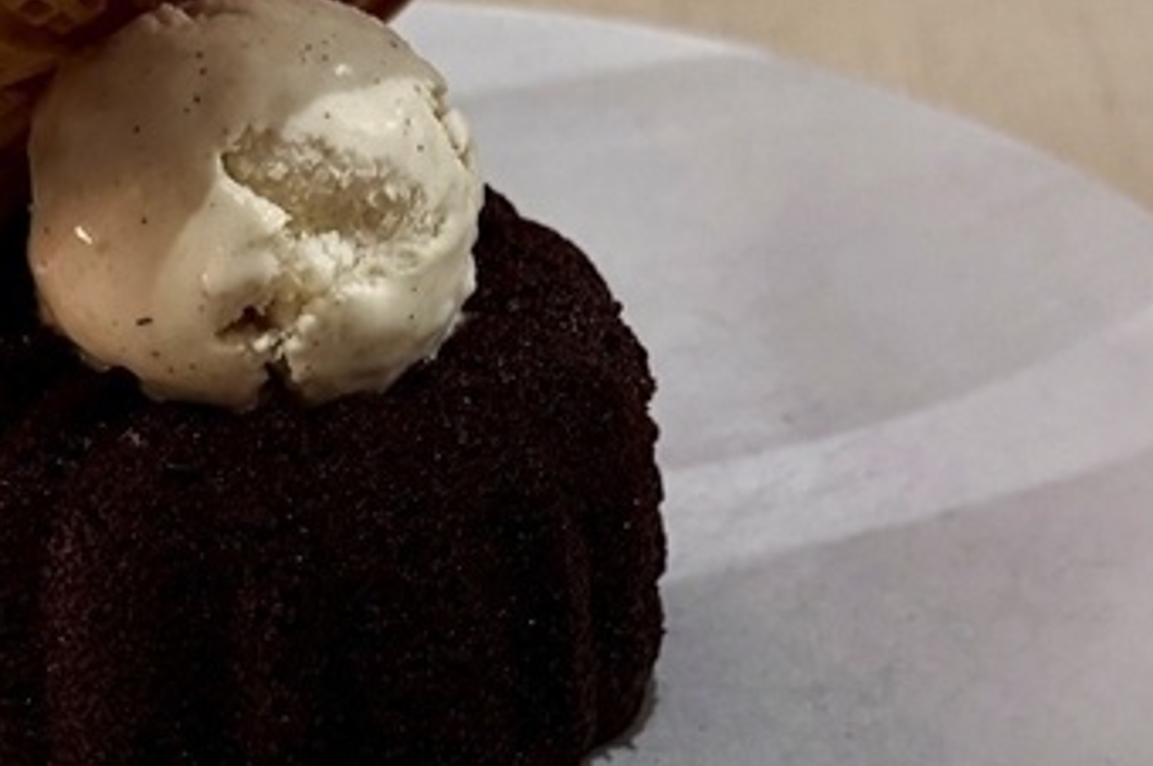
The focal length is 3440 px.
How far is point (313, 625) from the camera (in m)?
0.343
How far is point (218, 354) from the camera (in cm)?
33.9
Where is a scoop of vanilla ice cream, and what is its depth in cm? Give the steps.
Location: (252, 198)
Edge pixels: (35, 184), (479, 215)
Size in the image = √((479 − 35)² + (215 − 184)²) = 445 px
Physical size ≈ 4.4 cm
Depth = focal length × physical size ÷ size in the image = 3440 × 4.4 ÷ 445 = 34.0 cm
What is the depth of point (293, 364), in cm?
34.2
